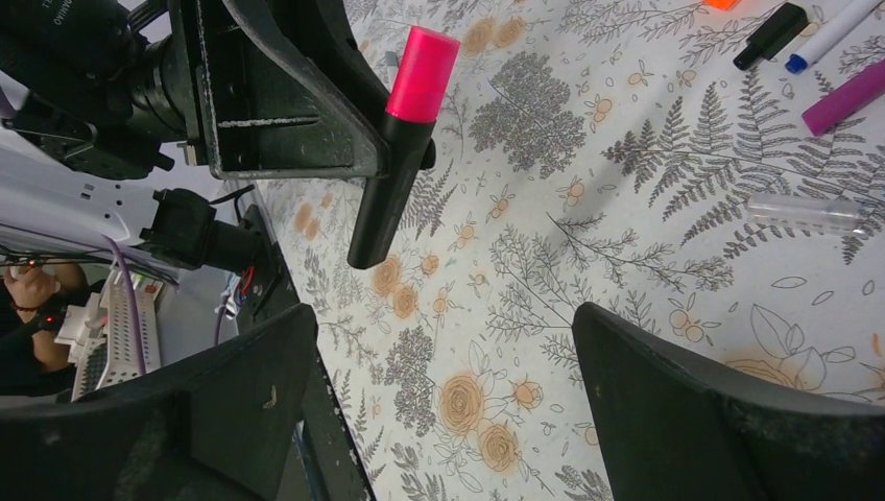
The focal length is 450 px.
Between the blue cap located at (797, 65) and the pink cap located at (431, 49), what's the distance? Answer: 18.8 cm
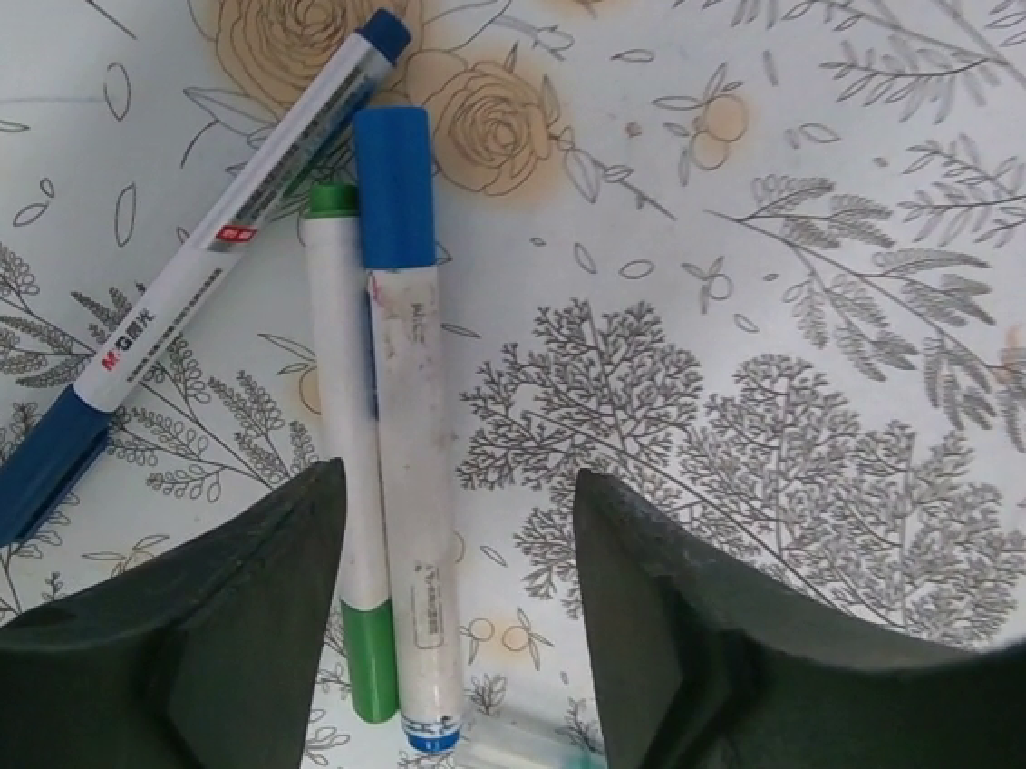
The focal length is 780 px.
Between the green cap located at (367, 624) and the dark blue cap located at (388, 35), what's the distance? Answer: 12.5 cm
